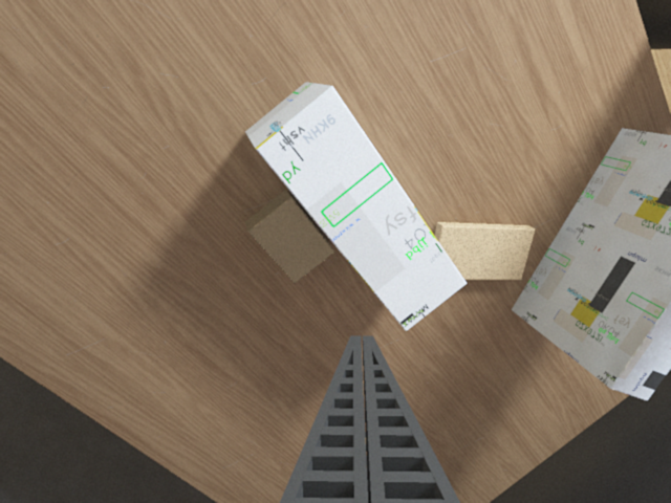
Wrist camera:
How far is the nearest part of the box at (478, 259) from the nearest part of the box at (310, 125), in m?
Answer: 0.010
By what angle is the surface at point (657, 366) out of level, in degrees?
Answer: 0
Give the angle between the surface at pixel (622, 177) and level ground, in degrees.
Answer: 90
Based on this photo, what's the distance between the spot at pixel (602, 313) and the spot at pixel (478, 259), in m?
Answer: 0.106
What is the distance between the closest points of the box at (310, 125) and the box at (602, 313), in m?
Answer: 0.127
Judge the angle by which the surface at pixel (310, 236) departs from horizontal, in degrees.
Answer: 0
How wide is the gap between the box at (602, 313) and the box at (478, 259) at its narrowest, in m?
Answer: 0.019
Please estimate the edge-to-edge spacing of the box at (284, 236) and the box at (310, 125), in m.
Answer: 0.004
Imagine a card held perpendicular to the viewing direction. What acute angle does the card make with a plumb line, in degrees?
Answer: 64
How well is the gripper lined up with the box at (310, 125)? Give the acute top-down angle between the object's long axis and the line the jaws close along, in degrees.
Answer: 55
